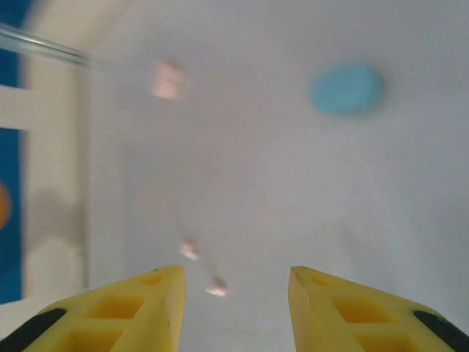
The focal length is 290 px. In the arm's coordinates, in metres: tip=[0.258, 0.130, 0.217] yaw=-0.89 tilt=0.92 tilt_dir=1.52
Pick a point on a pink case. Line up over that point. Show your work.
Pink case: pixel (166, 80)
Spot straight below the gripper: (404, 234)
Gap right in the picture ≈ -0.322 m
Gap up in the picture ≈ 0.221 m
Picture right, in the arm's axes = (cos(yaw), sin(yaw)) = (cos(-0.89), sin(-0.89)) = (0.629, -0.777)
Picture up, in the arm's axes = (-sin(yaw), cos(yaw)) = (0.777, 0.629)
Move = gap right × picture right + gap up × picture up = -0.322 × (0.629, -0.777) + 0.221 × (0.777, 0.629) = (-0.031, 0.389) m
Goal = tip + move = (0.258, 0.130) + (-0.031, 0.389) = (0.227, 0.519) m
Length of the move = √((-0.031)² + 0.389²) = 0.390 m
Lined up already (within 0.02 m)? 0.390 ≥ 0.02, so no
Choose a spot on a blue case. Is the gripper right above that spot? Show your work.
Blue case: pixel (346, 89)
Spot straight below the gripper: (404, 234)
Gap right in the picture ≈ -0.032 m
Gap up in the picture ≈ 0.122 m
Picture right, in the arm's axes = (cos(yaw), sin(yaw)) = (cos(-0.89), sin(-0.89)) = (0.629, -0.777)
Picture up, in the arm's axes = (-sin(yaw), cos(yaw)) = (0.777, 0.629)
Move = gap right × picture right + gap up × picture up = -0.032 × (0.629, -0.777) + 0.122 × (0.777, 0.629) = (0.075, 0.102) m
Goal = tip + move = (0.258, 0.130) + (0.075, 0.102) = (0.333, 0.232) m
Length of the move = √(0.075² + 0.102²) = 0.127 m
Lined up (within 0.02 m)? 0.127 ≥ 0.02, so no
